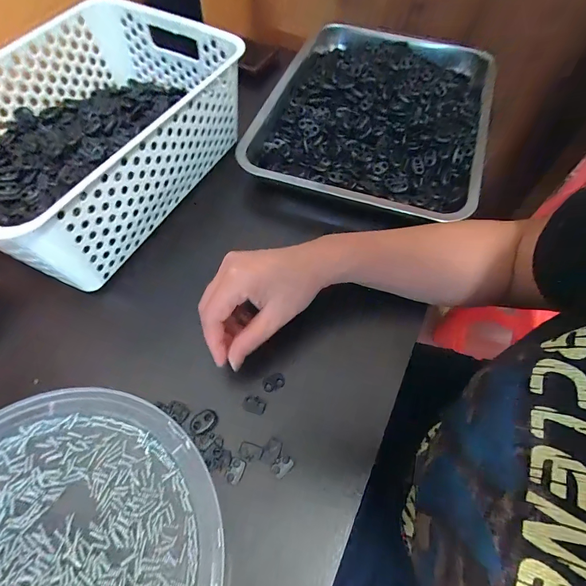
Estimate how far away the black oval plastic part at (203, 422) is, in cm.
28.6
